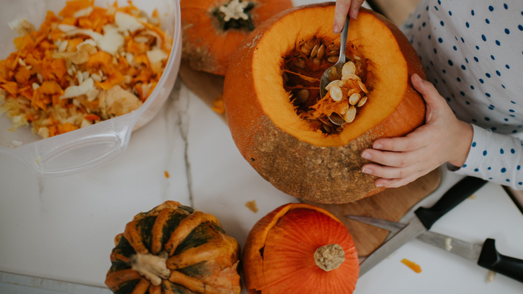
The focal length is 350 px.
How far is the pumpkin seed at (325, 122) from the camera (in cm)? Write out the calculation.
Endpoints: (319, 117), (333, 124)
Physical span ≈ 2.6 cm
Apparent span = sqrt((333 - 319)^2 + (124 - 117)^2) = 16 px
Distance from the camera = focal length * physical span / apparent span = 350 * 2.6 / 16 = 56.9 cm
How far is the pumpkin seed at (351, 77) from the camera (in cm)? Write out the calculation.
Endpoints: (341, 78), (359, 77)
Physical span ≈ 2.9 cm
Apparent span = sqrt((359 - 341)^2 + (78 - 77)^2) = 18 px
Distance from the camera = focal length * physical span / apparent span = 350 * 2.9 / 18 = 56.4 cm
